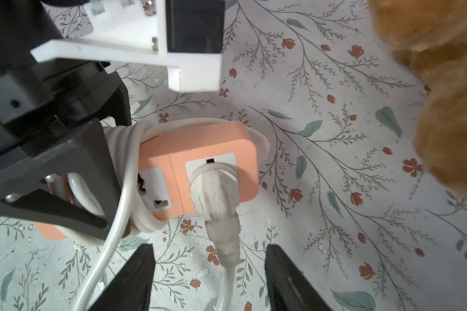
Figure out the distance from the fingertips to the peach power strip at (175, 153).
5.8 cm.
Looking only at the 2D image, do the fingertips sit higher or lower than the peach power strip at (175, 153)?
Lower.
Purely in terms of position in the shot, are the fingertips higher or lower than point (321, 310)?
Higher.
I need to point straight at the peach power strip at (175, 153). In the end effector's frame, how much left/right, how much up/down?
Left 2.2 cm, up 2.4 cm.
